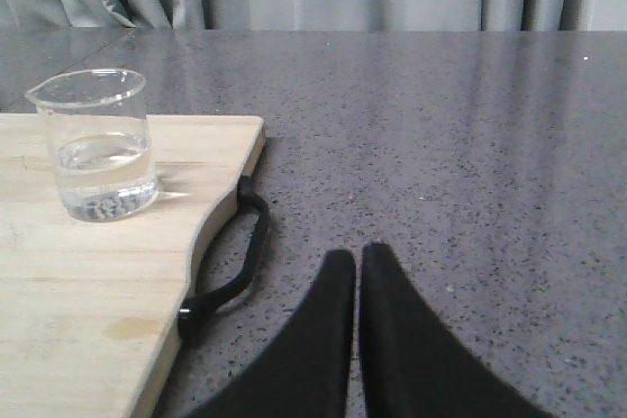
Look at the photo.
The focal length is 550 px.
### Forward gap along the gripper's pointing direction between gripper tips and the black strap handle located at (257,245)?
12.8 centimeters.

### what sideways move puts the gripper in line with the black strap handle located at (257,245)?
4.9 centimeters to the left.

